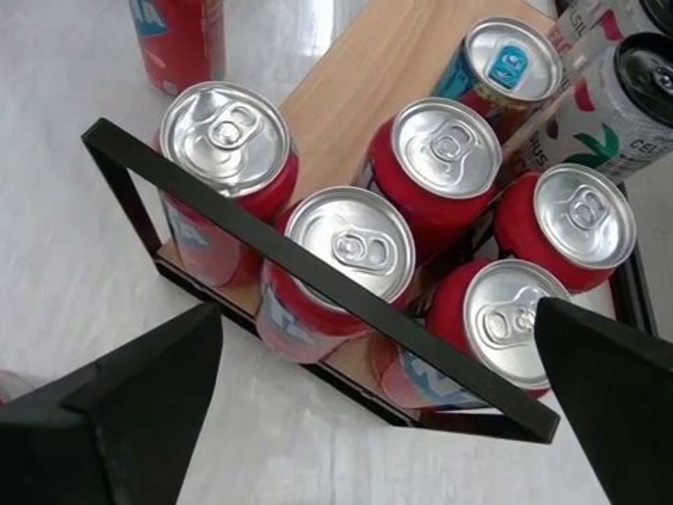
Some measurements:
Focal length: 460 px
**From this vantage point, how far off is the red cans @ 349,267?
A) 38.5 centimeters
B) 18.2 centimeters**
B

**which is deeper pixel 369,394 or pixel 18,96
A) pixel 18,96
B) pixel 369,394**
A

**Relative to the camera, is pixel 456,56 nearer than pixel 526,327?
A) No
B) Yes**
A

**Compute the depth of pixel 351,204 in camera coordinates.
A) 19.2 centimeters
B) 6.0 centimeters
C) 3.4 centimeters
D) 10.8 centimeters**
A

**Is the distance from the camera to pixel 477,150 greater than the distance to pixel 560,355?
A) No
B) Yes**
B

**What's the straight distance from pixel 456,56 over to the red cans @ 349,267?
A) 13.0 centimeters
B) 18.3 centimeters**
A

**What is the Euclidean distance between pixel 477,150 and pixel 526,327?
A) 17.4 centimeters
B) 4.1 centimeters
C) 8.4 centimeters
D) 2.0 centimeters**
C

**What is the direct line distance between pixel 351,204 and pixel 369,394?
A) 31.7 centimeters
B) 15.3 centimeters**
B

